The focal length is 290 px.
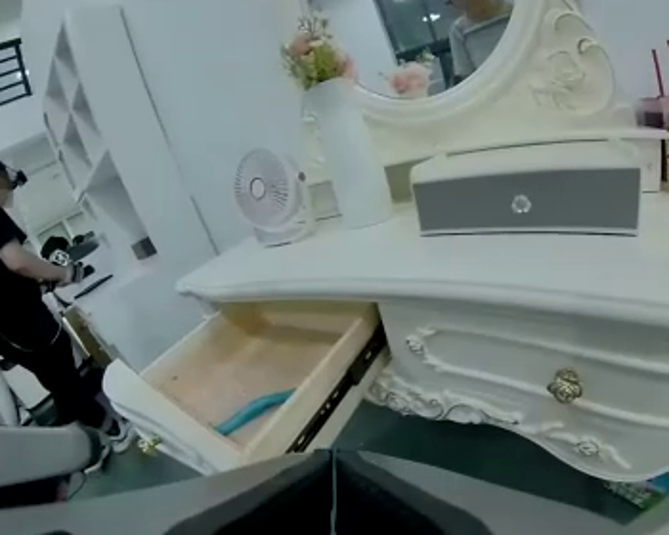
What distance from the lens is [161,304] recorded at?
1.071 metres

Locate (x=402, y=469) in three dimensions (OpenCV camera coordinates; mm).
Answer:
(24, 69, 83)

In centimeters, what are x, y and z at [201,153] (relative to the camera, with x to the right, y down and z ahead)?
(-49.8, -44.2, 101.9)

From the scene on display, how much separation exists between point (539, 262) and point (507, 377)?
12.5 cm

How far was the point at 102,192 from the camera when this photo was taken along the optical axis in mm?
1377

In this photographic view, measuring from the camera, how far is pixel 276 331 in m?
0.534

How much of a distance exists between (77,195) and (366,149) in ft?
6.331

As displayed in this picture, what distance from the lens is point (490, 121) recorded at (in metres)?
0.482

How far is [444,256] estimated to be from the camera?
11.61 inches

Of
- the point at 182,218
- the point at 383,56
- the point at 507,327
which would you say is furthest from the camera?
the point at 182,218

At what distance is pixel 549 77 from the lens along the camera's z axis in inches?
15.40

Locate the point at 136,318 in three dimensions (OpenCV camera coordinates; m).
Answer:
(-0.782, 0.180, 0.989)

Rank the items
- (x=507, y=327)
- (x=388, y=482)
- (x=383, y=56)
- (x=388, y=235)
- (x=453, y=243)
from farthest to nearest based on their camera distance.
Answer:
(x=383, y=56), (x=388, y=235), (x=453, y=243), (x=507, y=327), (x=388, y=482)

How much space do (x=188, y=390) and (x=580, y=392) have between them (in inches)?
21.20

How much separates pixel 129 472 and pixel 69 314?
51.94 inches

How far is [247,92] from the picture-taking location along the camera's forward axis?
77.7 cm

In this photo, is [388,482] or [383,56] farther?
[383,56]

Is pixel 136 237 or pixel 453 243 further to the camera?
pixel 136 237

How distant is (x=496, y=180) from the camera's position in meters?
0.278

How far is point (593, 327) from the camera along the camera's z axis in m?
0.179

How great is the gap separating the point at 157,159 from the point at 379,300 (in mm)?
1197

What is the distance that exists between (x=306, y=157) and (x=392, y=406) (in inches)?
25.25

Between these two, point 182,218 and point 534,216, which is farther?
point 182,218
